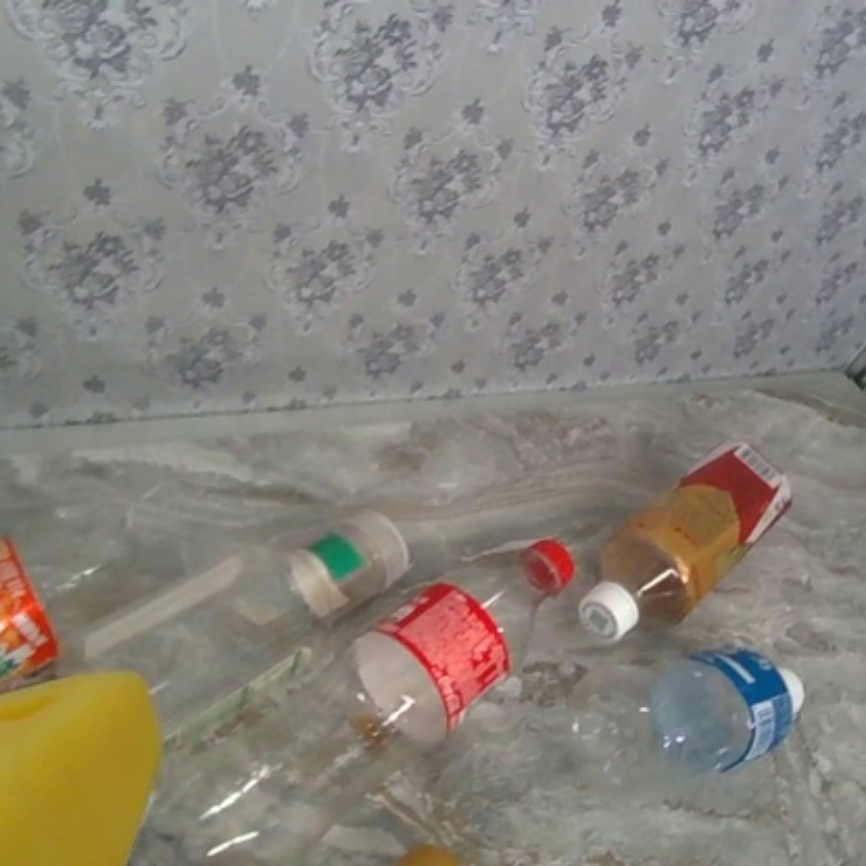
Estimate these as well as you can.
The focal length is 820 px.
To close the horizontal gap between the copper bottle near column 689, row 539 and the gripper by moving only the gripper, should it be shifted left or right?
Right
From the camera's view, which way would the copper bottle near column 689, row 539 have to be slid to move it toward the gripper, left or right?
Left
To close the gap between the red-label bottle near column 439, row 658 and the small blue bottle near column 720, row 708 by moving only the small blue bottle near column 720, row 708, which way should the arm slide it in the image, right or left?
Left
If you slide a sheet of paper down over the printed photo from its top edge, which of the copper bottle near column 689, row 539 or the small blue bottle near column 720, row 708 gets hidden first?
The copper bottle
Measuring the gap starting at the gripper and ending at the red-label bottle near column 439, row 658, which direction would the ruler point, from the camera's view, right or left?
Left
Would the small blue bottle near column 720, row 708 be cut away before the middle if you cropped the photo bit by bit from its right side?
Yes
